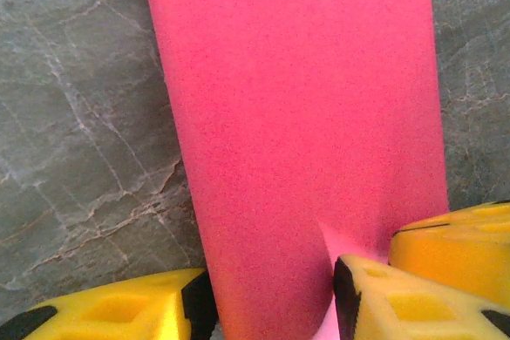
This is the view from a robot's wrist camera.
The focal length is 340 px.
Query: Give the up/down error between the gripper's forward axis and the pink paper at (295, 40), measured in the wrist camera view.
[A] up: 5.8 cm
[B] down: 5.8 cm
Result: [A] up: 5.8 cm
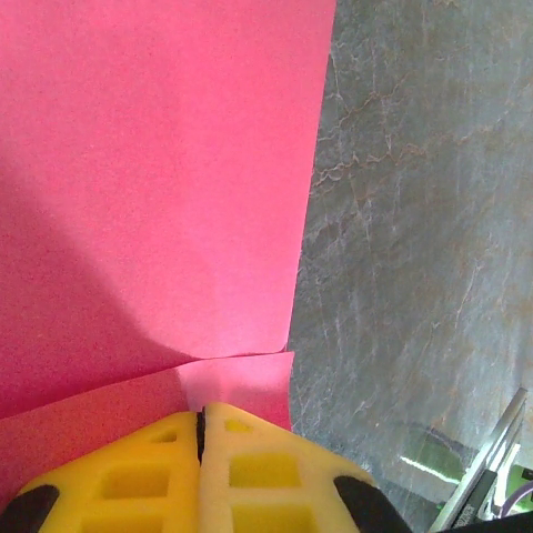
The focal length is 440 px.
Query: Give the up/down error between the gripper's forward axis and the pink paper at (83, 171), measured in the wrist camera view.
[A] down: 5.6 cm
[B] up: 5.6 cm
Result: [B] up: 5.6 cm
